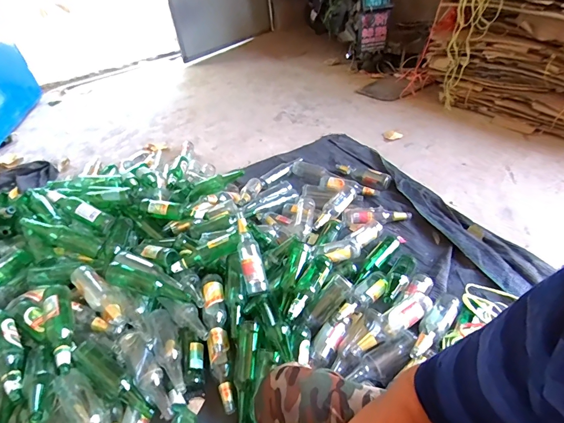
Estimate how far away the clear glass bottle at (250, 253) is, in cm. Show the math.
Edge pixels: (239, 211), (258, 293)
True span: about 27.1 cm
Span in pixels = sqrt((258 - 239)^2 + (293 - 211)^2) = 84 px
Focal length: about 350 px
Distance = focal length * true span / span in pixels = 350 * 27.1 / 84 = 112.9 cm
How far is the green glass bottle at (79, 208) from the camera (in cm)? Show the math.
Edge pixels: (44, 189), (111, 226)
True span: about 26.8 cm
Span in pixels = sqrt((111 - 44)^2 + (226 - 189)^2) = 77 px
Distance = focal length * true span / span in pixels = 350 * 26.8 / 77 = 121.8 cm
